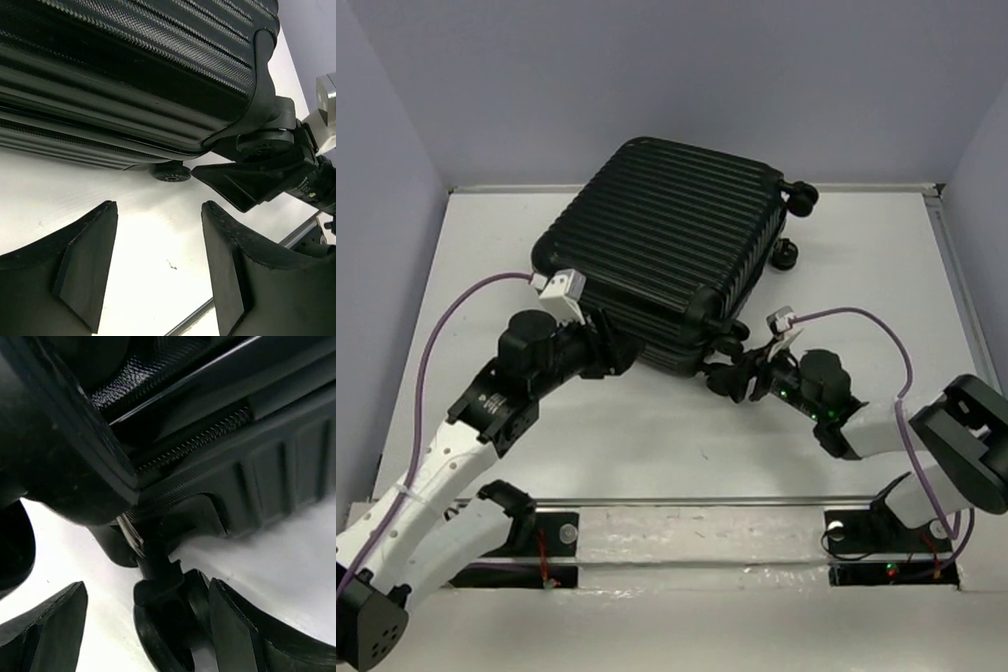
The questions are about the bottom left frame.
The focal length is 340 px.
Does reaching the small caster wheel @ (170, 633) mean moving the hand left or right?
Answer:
My answer: right.
